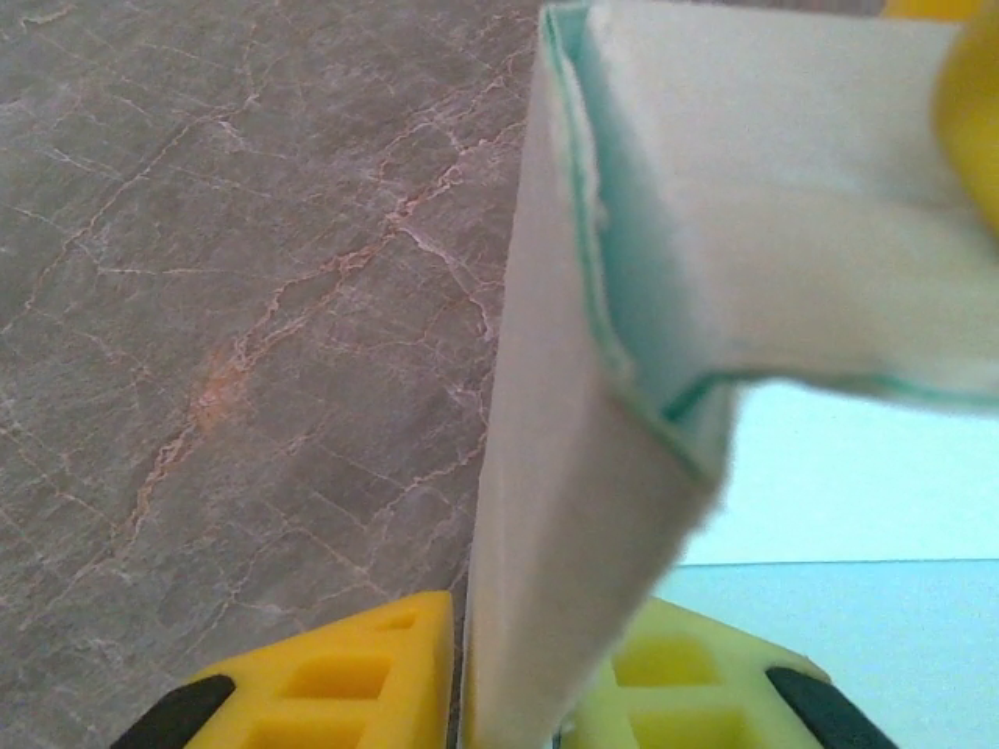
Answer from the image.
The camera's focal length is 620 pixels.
end effector tip to the paper box at pixel [754, 261] distance (centimetres): 7
